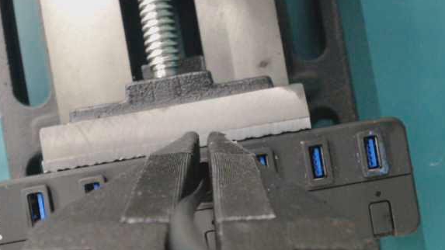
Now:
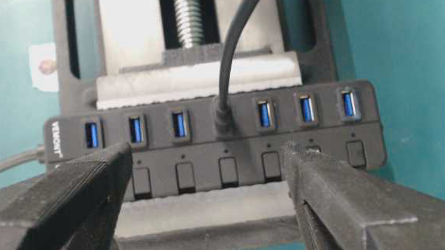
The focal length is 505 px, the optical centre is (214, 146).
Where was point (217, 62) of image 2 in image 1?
[199, 99]
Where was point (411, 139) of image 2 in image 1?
[442, 162]
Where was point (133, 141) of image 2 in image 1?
hidden
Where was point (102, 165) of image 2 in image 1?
on the gripper
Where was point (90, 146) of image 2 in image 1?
[37, 221]
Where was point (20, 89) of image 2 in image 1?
out of view
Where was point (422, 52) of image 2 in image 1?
out of view
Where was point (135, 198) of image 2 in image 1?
out of view
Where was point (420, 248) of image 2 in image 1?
on the gripper
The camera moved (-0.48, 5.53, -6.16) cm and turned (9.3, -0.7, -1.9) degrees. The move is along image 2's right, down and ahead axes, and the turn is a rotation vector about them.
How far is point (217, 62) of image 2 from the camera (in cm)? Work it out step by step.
In image 1: (199, 99)
Lens distortion: small
Without the rotation = (199, 99) rotated by (-9.3, 0.7, 1.9) degrees = (205, 181)
Parallax in y = 181 − 62 = 119 px
Pixels from centre = 181 − 146 = 35 px
Depth = (focal length × move down − pixels from centre × move ahead) ÷ parallax = (505 × 5.53 − 35 × (-6.16)) ÷ 119 = (2792.65 − (-215.6)) ÷ 119 = 3008.25 ÷ 119 = 25.3 cm
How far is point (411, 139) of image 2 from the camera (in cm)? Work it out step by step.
In image 1: (442, 162)
Lens distortion: small
Without the rotation = (442, 162) rotated by (-9.3, 0.7, 1.9) degrees = (452, 253)
Parallax in y = 253 − 139 = 114 px
Pixels from centre = 253 − 146 = 107 px
Depth = (focal length × move down − pixels from centre × move ahead) ÷ parallax = (505 × 5.53 − 107 × (-6.16)) ÷ 114 = (2792.65 − (-659.12)) ÷ 114 = 3451.77 ÷ 114 = 30.3 cm
